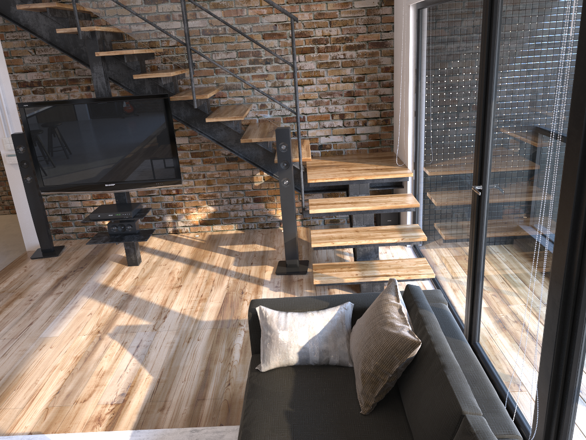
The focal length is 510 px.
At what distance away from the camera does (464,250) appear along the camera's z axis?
316 centimetres

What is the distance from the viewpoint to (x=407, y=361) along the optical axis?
202 centimetres

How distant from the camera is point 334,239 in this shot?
393 centimetres

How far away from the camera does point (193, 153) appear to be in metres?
5.10

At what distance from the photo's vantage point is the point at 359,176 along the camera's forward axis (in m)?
4.24

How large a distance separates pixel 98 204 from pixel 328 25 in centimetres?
292

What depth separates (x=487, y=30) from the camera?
2527 mm

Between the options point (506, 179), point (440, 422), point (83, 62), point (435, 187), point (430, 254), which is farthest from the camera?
point (83, 62)

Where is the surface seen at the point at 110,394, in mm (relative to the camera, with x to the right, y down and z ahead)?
(-1046, 952, 2903)

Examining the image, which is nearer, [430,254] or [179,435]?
[179,435]

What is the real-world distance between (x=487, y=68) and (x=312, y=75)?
2.47 metres

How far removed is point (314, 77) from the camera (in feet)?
15.9

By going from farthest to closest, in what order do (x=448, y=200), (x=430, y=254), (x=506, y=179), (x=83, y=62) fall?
(x=83, y=62) > (x=430, y=254) > (x=448, y=200) > (x=506, y=179)

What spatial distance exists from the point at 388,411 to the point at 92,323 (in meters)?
2.44

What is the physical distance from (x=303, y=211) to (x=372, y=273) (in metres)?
0.80

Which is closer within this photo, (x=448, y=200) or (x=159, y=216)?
(x=448, y=200)

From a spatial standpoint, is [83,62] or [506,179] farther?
[83,62]

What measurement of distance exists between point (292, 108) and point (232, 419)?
2.38 m

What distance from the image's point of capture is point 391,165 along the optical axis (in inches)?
178

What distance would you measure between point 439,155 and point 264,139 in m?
1.40

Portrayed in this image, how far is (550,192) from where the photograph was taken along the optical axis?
6.70ft

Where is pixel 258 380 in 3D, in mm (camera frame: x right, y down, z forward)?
(-161, 706, 2354)

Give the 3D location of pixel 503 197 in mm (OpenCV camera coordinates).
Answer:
(1049, -149, 2531)
